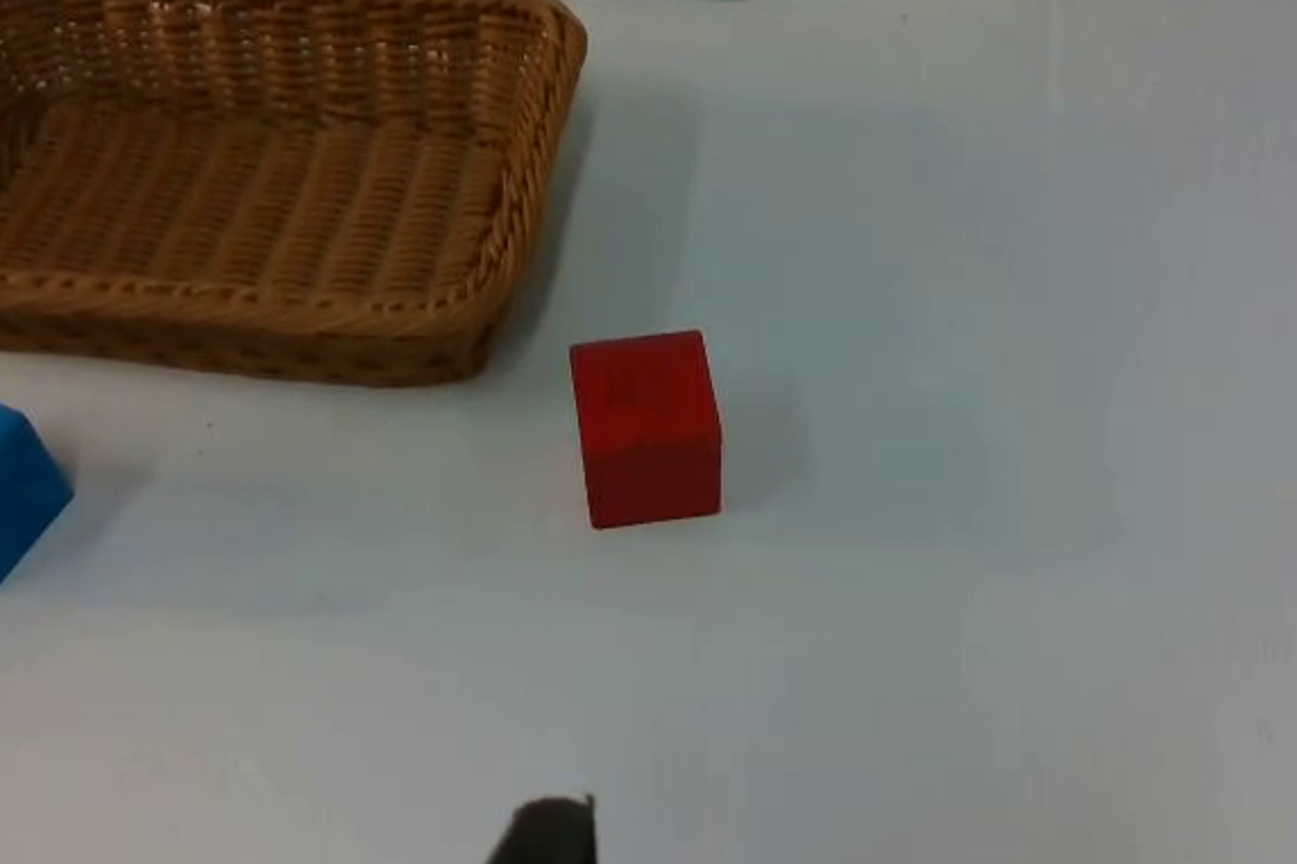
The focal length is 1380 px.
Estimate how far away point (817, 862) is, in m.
0.429
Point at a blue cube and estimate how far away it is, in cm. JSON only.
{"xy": [1, 490], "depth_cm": 48.8}
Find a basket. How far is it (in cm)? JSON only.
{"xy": [246, 175], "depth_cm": 61.3}
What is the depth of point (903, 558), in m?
0.494
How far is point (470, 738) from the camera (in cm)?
45.9
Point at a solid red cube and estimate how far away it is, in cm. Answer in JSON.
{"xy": [649, 425], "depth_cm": 47.4}
